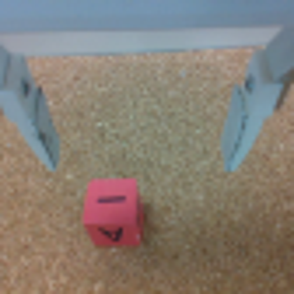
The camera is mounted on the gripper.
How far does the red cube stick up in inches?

1.4

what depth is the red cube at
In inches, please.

9.5

